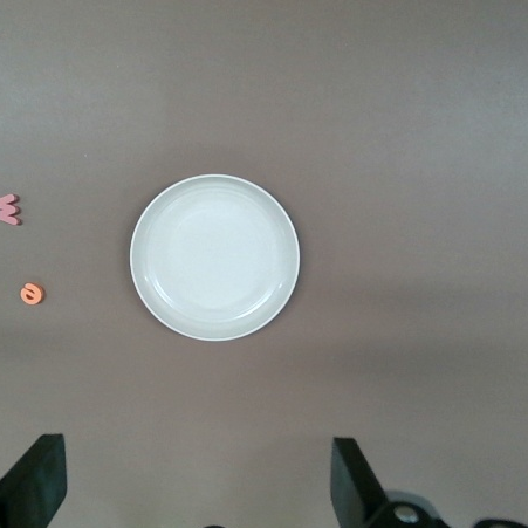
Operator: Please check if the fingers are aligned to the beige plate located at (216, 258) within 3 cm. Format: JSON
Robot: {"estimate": false}
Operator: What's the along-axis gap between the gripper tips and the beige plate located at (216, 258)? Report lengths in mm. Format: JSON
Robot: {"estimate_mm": 395}
